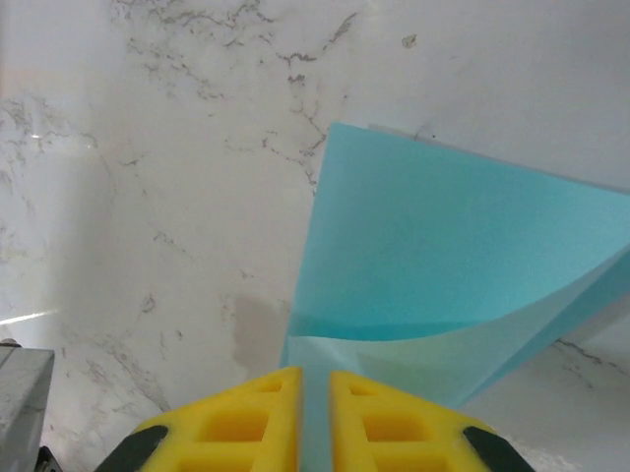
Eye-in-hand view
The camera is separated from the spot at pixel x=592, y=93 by eight centimetres.
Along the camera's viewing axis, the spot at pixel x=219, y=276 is sixteen centimetres out.
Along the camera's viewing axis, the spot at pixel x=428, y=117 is eleven centimetres out.
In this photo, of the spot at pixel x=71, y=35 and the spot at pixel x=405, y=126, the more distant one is the spot at pixel x=71, y=35.
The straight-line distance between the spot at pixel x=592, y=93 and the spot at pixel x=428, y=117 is four centimetres.
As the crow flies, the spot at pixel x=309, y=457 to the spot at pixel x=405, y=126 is eleven centimetres.
